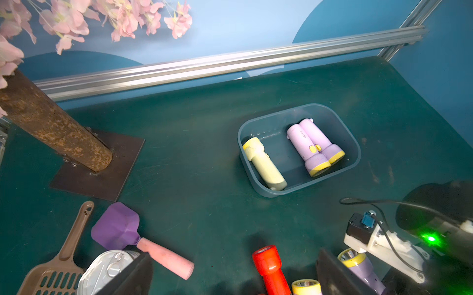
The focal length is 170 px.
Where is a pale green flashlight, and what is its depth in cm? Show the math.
Location: (263, 163)
Opposite edges: (247, 140), (280, 190)
Apparent size = √((280 - 247)² + (190 - 140)²) = 60 px
True size ≈ 11.6 cm
Depth = focal length · true size / apparent size = 170 · 11.6 / 60 = 32.9 cm
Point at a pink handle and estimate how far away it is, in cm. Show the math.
Location: (164, 258)
Opposite edges: (139, 240), (192, 273)
Apparent size = √((192 - 139)² + (273 - 240)²) = 62 px
True size ≈ 10.2 cm
Depth = focal length · true size / apparent size = 170 · 10.2 / 62 = 28.0 cm
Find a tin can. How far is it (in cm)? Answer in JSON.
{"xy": [108, 268], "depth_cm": 23.4}
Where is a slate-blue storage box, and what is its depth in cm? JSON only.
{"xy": [281, 115], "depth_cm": 37.6}
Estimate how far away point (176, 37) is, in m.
0.32
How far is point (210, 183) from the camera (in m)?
0.35
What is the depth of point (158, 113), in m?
0.42
